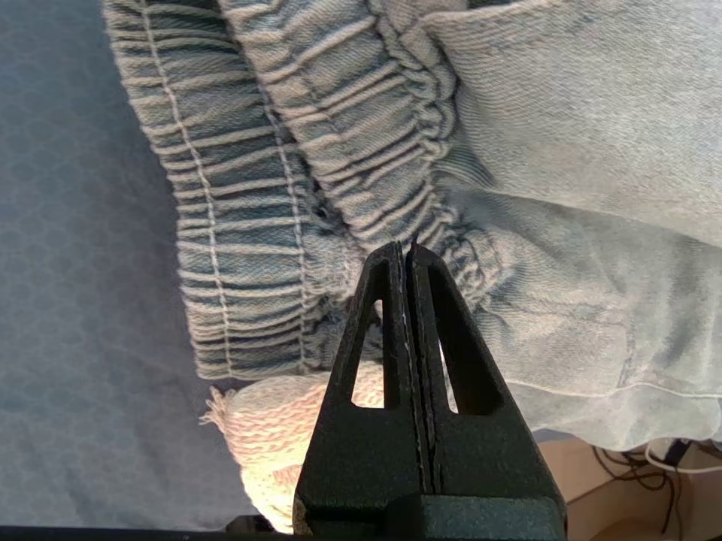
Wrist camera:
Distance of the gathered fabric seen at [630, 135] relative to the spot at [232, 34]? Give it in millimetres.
104 mm
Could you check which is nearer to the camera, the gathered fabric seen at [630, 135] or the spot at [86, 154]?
the gathered fabric seen at [630, 135]
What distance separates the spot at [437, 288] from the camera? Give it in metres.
0.109 m
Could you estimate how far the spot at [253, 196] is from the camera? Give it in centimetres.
13.0 cm
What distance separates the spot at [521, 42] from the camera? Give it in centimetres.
11.1 cm
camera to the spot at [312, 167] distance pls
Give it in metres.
0.126 m
